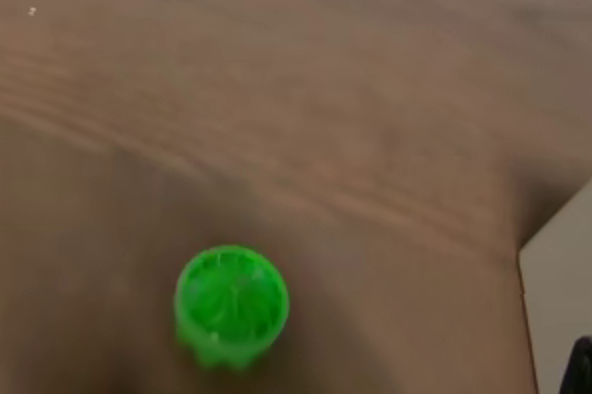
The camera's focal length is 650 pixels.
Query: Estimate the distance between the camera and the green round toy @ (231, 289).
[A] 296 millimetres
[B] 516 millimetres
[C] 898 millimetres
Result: [A]
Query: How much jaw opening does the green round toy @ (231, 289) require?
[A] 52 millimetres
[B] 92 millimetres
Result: [A]
